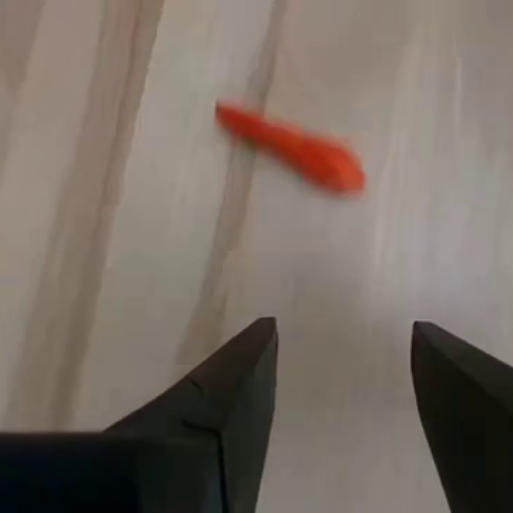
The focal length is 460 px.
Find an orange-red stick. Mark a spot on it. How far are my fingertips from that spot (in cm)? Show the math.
Where the fingertips would meet: pixel (351, 336), depth ~ 10.9 cm
Orange-red stick: pixel (321, 157), depth ~ 15.9 cm
Forward = object depth - fingertip depth = 15.9 - 10.9 = 5.0 cm
Right of the fingertips ~ -0.6 cm
Down from the fingertips ~ -5.3 cm
Total distance = sqrt(forward**2 + right**2 + down**2) = sqrt(5.0**2 + (-0.6)**2 + (-5.3)**2) = 7.3 cm
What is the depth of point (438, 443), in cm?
9.0
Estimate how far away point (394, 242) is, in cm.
16.5
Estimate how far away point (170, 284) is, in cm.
16.7
